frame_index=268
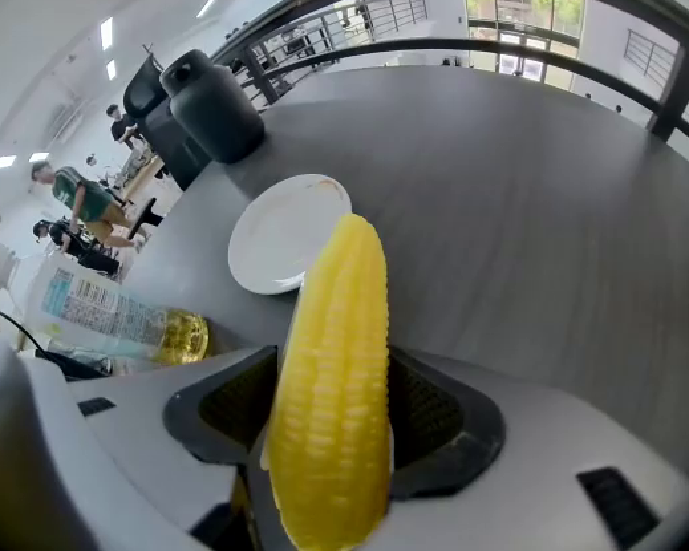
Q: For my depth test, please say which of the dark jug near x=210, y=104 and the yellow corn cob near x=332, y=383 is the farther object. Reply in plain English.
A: The farther one is the dark jug.
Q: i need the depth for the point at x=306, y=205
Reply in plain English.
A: I'd estimate 20.9 centimetres.
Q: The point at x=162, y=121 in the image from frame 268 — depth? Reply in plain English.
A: About 55.8 centimetres.
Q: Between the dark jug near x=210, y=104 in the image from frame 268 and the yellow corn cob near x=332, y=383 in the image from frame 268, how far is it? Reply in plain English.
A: Best guess: 43.0 centimetres.
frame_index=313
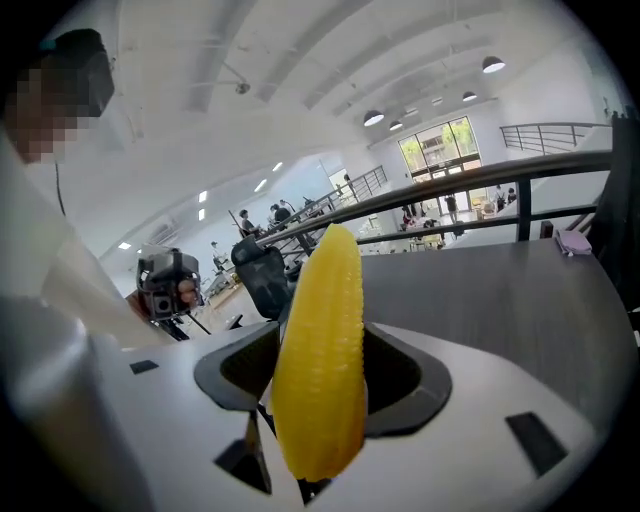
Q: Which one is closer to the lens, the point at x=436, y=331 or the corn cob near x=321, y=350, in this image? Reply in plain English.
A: The corn cob near x=321, y=350 is closest.
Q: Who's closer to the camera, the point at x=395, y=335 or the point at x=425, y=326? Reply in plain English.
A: Pretty sure it's the point at x=395, y=335.
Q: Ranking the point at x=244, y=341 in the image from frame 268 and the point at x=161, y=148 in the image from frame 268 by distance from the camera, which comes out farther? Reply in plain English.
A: It would be the point at x=161, y=148 in the image from frame 268.
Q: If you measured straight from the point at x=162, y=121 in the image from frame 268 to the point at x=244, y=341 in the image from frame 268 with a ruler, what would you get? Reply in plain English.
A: It comes to 114.1 centimetres.
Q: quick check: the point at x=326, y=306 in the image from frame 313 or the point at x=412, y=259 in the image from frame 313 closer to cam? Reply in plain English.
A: That would be the point at x=326, y=306 in the image from frame 313.
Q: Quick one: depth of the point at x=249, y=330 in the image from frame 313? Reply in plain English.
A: 7.2 centimetres.
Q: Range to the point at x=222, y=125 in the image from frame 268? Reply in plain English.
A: It's 26.6 centimetres away.
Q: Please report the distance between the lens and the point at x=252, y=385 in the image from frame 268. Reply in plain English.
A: It's 7.0 centimetres away.
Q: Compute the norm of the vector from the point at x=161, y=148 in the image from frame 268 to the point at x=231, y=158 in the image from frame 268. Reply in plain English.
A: About 88.5 centimetres, straight-line.
